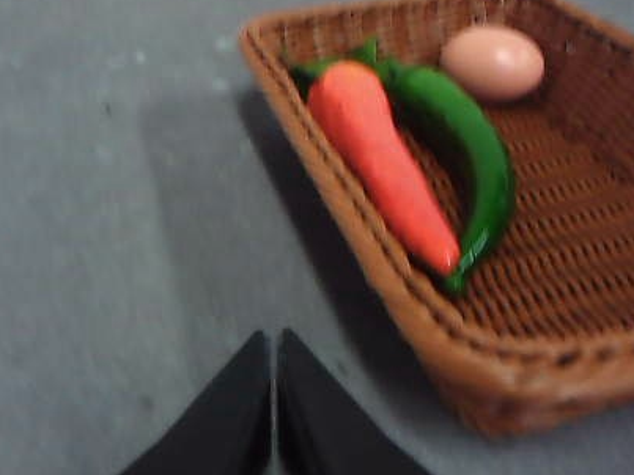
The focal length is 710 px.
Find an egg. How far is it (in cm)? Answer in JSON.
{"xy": [491, 60], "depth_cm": 40.7}
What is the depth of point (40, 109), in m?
0.474
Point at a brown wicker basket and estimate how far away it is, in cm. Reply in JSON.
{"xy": [620, 291], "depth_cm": 28.9}
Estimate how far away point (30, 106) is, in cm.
47.9
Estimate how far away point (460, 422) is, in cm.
25.0
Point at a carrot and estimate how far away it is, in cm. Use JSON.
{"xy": [348, 103], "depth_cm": 34.8}
